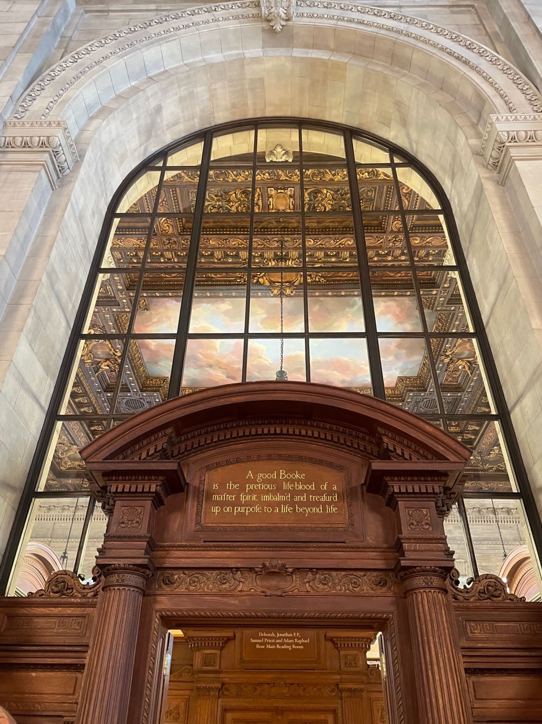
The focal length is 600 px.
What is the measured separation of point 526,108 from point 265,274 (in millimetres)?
3769

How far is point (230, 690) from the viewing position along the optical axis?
27.6 feet

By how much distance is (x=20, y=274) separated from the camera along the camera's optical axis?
6.39 m

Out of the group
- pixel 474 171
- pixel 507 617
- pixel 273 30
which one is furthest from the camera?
pixel 273 30

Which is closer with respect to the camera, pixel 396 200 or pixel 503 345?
pixel 503 345

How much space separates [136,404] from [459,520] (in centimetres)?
348

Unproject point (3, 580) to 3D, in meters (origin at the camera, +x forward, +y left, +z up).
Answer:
(5.26, 2.33, -1.90)

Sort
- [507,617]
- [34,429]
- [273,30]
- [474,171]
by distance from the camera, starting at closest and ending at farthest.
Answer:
1. [507,617]
2. [34,429]
3. [474,171]
4. [273,30]

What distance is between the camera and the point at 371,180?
9031mm

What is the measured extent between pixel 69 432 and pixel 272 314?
2.69 meters

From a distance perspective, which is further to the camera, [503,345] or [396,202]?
[396,202]

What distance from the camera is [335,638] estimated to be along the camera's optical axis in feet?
27.1

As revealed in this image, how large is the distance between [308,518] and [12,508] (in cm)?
274

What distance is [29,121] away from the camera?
727cm

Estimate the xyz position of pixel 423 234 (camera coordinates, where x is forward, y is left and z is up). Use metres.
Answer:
(8.26, -2.08, 1.75)

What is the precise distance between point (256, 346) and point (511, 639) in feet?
12.6

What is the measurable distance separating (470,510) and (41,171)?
591cm

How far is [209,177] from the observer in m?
9.13

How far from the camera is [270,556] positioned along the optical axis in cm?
486

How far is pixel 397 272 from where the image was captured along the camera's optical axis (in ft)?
25.3

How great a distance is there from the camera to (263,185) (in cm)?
898

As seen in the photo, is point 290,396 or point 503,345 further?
point 503,345

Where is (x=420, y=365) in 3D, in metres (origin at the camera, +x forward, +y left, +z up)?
(6.79, -1.68, -0.04)
